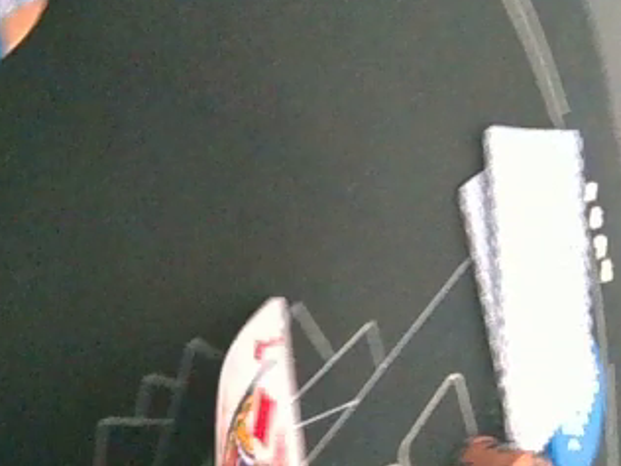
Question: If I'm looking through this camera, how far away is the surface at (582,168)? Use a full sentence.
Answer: In camera coordinates, the surface at (582,168) has a depth of 28.4 centimeters.

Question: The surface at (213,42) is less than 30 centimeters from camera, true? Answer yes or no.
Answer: Yes.

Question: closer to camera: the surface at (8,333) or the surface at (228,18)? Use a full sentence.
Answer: Of the surface at (8,333) and the surface at (228,18), the one in front from the camera's view is the surface at (8,333).

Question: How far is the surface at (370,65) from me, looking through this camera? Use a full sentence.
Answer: Along the camera's viewing axis, the surface at (370,65) is 17.3 centimeters out.

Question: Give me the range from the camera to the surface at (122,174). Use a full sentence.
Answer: The surface at (122,174) is at a depth of 11.5 centimeters.

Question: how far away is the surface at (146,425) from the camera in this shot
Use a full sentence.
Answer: Seen from the camera, the surface at (146,425) lies at a depth of 11.5 centimeters.

